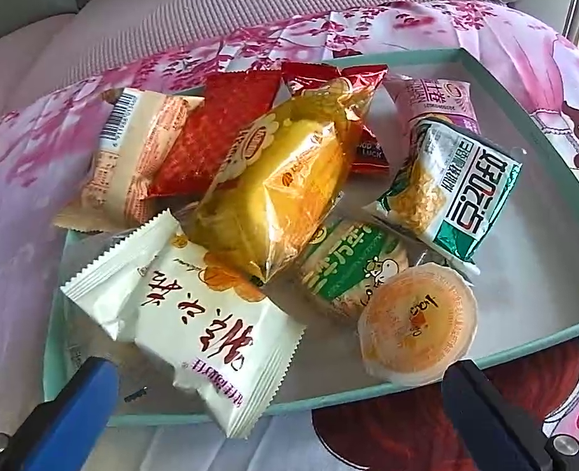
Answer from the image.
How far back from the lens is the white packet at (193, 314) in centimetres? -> 14 centimeters
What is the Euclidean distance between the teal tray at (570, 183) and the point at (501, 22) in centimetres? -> 28 centimeters
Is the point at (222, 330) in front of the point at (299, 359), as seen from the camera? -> yes
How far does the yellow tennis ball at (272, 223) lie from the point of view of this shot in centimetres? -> I'd need a view that shows the yellow tennis ball, and this one doesn't.
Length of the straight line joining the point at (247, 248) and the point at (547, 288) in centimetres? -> 15 centimeters
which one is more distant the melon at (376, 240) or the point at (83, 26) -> The camera can't see the melon from here.
